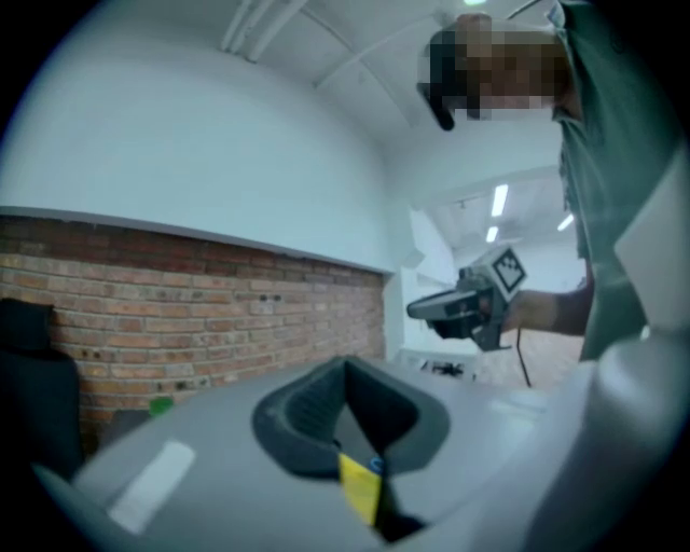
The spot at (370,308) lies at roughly 135.7 cm from the camera.
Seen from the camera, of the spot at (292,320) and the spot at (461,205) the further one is the spot at (461,205).
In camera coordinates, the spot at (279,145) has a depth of 70.5 cm.
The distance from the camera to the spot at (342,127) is 119.0 cm.
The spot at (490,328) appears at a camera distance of 18.6 cm.
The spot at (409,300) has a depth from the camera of 151.2 cm.
